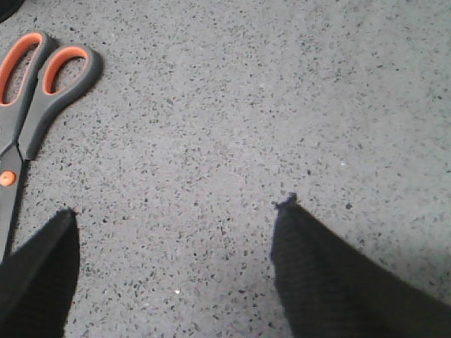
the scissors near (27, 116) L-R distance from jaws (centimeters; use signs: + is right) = -10.3
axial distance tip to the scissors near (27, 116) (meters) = 0.178
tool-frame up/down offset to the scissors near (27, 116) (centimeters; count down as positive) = 2.8
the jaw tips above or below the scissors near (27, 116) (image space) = below
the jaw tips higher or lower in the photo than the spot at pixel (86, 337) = higher
